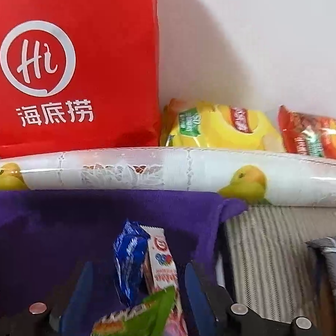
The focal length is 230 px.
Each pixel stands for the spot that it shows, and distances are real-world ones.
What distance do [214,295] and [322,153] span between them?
1.022 ft

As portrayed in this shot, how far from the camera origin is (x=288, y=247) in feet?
0.70

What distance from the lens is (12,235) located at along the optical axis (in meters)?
0.20

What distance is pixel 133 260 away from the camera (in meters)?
0.14

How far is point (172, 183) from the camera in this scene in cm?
20.9

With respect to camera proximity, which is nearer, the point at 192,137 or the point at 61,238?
the point at 61,238

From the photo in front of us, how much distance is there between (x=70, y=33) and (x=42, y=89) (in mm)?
67

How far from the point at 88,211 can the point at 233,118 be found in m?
0.21

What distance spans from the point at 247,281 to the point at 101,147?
20.9cm

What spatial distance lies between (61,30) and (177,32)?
6.95 inches

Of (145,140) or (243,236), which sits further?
(145,140)

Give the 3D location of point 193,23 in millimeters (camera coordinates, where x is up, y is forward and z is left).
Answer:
(206, 272, -42)

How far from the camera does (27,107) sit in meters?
0.21

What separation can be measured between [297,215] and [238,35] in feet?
0.84

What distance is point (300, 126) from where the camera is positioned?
0.30 m

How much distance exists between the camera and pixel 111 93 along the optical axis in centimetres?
20.7

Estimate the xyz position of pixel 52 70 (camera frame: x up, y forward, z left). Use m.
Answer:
(0.098, 0.182, 0.104)

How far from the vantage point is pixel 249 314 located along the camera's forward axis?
0.07 meters

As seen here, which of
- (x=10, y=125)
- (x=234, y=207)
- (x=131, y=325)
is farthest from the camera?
(x=10, y=125)

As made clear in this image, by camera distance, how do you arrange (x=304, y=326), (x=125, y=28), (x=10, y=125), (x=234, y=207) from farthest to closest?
1. (x=10, y=125)
2. (x=234, y=207)
3. (x=125, y=28)
4. (x=304, y=326)

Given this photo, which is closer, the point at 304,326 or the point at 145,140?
the point at 304,326

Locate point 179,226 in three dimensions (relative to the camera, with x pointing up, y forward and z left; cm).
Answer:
(-5.2, 19.8, -1.1)

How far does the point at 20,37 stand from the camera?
15.2cm
